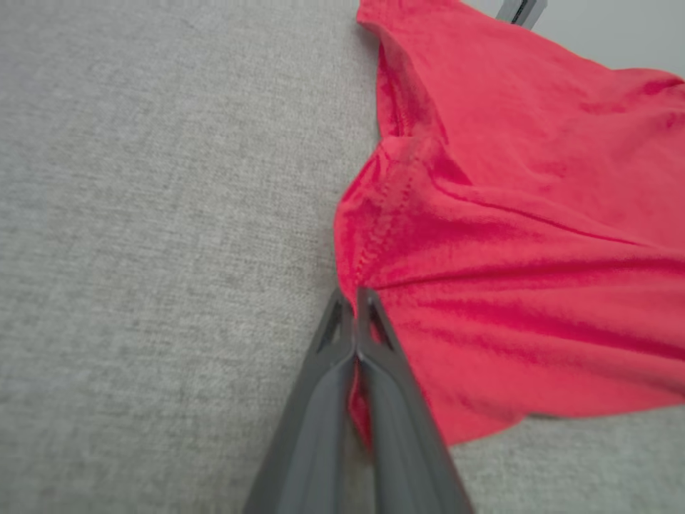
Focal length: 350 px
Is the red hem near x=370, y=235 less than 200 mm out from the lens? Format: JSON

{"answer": true}

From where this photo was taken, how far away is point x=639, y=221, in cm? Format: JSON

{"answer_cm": 14.3}

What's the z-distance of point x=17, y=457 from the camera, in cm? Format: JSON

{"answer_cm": 6.8}

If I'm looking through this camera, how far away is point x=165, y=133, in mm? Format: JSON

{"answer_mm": 120}

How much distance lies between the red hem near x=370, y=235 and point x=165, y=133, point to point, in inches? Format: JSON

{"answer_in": 3.0}

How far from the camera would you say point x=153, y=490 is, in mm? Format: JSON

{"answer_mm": 69}

